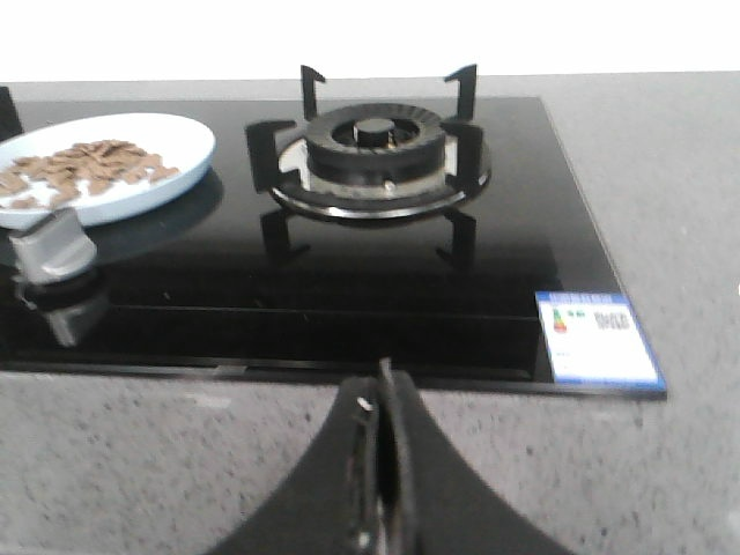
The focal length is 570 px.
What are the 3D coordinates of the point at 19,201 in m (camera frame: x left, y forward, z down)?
(0.248, 0.410, -0.044)

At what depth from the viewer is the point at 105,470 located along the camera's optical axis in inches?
9.08

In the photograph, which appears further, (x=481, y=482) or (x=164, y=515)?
(x=164, y=515)

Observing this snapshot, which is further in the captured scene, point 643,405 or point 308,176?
point 308,176

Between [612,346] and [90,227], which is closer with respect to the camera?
[612,346]

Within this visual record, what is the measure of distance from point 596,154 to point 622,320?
22.8cm

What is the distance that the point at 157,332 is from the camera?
11.53 inches

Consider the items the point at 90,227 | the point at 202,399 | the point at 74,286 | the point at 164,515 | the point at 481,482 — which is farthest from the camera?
the point at 90,227

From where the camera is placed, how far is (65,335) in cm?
29.5

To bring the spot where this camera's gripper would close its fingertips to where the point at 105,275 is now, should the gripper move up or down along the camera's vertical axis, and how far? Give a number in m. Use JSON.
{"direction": "up", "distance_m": 0.025}

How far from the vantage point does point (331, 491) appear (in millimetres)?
74

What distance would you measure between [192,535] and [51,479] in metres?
0.068

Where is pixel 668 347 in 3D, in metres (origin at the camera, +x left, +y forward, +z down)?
(-0.145, 0.275, 0.040)

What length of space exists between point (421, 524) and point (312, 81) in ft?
1.525

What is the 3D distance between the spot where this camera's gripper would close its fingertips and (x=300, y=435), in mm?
134

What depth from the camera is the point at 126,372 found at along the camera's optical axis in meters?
0.273

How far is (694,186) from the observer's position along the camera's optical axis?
41.2cm

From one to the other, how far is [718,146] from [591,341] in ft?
0.993

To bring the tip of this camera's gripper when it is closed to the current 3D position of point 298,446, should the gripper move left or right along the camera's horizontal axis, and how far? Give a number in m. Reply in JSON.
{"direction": "left", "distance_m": 0.031}

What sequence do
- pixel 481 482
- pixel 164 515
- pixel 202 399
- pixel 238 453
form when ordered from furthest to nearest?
pixel 202 399 → pixel 238 453 → pixel 164 515 → pixel 481 482

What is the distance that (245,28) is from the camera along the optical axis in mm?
676

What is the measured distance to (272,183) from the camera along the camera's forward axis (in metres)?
0.404

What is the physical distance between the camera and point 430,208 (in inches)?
15.17

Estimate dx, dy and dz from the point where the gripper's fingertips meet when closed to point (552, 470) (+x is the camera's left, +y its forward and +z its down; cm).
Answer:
(-6.8, 10.4, 4.7)

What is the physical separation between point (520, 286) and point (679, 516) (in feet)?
0.445

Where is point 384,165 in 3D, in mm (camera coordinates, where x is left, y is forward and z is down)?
(-12, 396, -68)

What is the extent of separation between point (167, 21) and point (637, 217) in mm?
575
